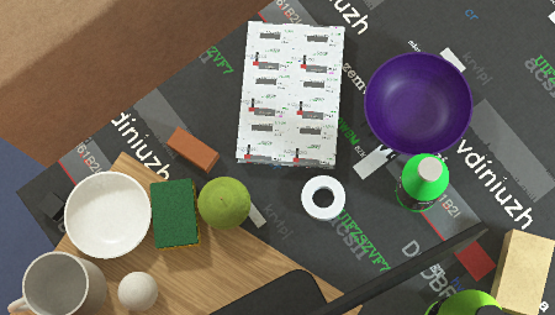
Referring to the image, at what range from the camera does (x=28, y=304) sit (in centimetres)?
115.6

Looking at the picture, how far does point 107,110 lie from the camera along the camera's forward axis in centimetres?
181.2

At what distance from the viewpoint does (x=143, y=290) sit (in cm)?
120.2

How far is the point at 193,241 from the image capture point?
1231 mm

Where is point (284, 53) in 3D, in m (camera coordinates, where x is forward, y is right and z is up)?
(1.289, 0.010, 0.151)

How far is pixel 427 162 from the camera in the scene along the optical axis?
111.2cm

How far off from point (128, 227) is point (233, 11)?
686 millimetres

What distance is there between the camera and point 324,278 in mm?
1247

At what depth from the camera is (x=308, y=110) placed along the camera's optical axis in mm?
1270

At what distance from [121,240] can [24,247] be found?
0.774 meters

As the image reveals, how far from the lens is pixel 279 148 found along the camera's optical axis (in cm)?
126.0

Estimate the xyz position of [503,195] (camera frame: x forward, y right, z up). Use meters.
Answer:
(1.260, 0.323, -0.055)
